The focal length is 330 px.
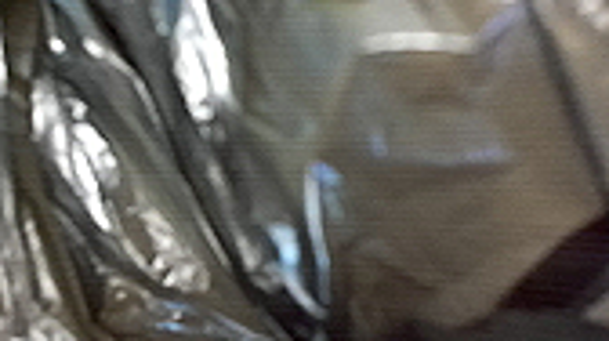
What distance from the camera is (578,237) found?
0.151m

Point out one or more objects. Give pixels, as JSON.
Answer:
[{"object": "pale narrow band", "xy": [418, 41]}]

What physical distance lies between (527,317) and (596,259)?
4.5 cm

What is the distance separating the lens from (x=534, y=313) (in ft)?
0.420

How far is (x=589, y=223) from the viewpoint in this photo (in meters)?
0.168

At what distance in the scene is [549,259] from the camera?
14.1 cm

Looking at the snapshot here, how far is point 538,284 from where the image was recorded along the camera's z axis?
0.144 meters

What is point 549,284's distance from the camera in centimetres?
14.3

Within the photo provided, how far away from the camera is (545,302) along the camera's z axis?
146 millimetres

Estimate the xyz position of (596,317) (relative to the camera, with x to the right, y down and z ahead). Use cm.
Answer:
(12.9, 6.5, 14.4)

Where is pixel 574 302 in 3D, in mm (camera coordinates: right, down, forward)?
(120, 59, 146)

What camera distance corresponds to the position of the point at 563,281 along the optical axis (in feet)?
0.469

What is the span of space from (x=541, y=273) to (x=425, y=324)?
5.5cm
